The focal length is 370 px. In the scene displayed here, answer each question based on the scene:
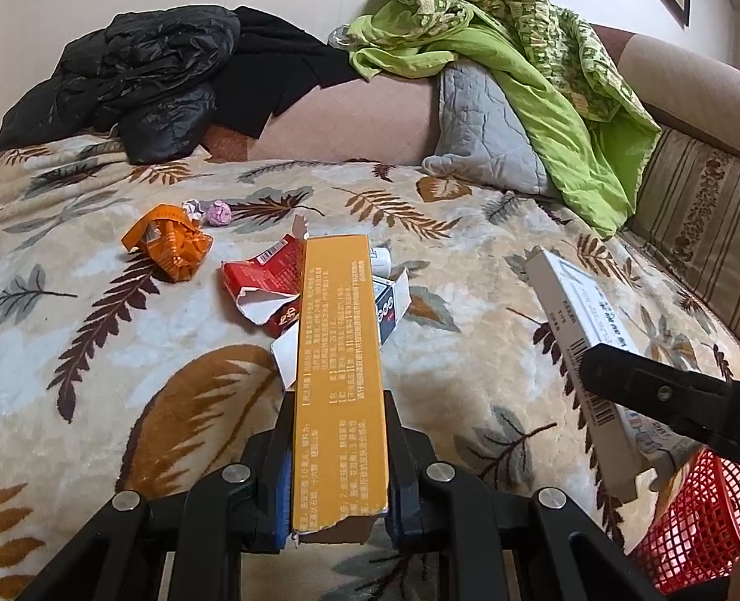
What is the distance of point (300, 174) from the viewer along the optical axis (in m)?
0.536

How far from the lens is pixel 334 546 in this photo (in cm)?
14.1

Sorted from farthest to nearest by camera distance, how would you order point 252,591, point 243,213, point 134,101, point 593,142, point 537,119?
point 593,142
point 537,119
point 134,101
point 243,213
point 252,591

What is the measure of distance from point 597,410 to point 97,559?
6.35 inches

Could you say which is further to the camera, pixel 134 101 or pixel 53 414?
pixel 134 101

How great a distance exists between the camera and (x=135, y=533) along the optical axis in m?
0.050

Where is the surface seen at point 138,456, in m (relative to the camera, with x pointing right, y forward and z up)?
(-0.118, 0.150, -0.081)

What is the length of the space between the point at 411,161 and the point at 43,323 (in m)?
0.726

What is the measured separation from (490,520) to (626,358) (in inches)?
3.37

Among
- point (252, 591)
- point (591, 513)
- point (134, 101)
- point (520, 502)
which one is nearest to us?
point (520, 502)

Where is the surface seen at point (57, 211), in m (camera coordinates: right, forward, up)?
(-0.388, 0.326, 0.116)

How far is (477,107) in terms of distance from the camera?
0.648 meters

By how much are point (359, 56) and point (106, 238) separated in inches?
24.88

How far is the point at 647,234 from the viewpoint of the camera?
2.146ft

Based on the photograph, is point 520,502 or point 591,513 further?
point 591,513

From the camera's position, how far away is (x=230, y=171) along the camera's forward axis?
52.4cm

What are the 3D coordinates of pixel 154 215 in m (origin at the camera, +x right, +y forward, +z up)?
(-0.173, 0.257, 0.071)

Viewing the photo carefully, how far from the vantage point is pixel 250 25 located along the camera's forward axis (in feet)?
2.022

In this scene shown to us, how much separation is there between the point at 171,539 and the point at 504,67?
2.871ft

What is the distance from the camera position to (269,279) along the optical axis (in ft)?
0.901

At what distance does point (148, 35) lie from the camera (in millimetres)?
438

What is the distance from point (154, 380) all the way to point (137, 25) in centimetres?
70.3
